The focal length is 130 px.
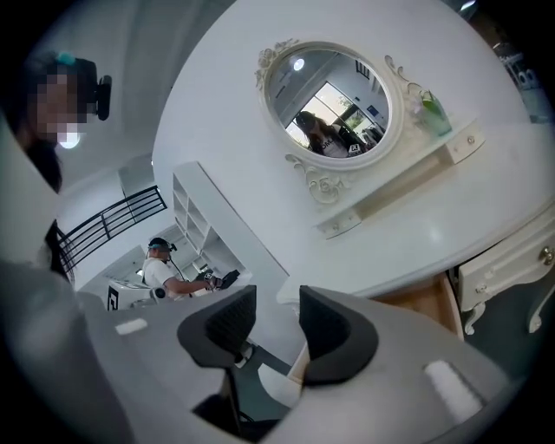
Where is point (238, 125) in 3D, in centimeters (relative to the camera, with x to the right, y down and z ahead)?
(-23.9, -57.9, 66.2)

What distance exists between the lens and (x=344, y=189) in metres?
0.503

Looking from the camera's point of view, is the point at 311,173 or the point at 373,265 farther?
the point at 311,173

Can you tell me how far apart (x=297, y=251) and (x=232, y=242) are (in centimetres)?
48.4

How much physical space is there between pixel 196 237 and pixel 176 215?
377 mm

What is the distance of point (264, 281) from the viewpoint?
37.67 inches

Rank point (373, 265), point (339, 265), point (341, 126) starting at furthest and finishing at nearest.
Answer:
point (341, 126), point (339, 265), point (373, 265)

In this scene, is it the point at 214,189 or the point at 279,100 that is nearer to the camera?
the point at 279,100

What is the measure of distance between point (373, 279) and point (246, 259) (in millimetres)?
864

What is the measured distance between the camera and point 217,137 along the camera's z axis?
0.794 meters

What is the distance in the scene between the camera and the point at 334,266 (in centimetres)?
36.0

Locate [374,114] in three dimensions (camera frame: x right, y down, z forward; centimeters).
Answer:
(36.0, -40.5, 34.1)

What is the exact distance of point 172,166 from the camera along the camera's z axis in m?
1.455

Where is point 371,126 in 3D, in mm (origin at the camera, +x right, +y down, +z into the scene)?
(354, -363, 367)

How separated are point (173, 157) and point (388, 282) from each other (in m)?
2.148

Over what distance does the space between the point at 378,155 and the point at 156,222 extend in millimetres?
3563

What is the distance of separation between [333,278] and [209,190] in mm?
1095

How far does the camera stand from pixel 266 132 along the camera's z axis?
0.594 metres

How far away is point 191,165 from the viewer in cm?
101.0

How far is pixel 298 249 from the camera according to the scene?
0.884 meters

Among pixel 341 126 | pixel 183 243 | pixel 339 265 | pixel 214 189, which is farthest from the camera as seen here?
pixel 183 243

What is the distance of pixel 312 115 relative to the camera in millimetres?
465
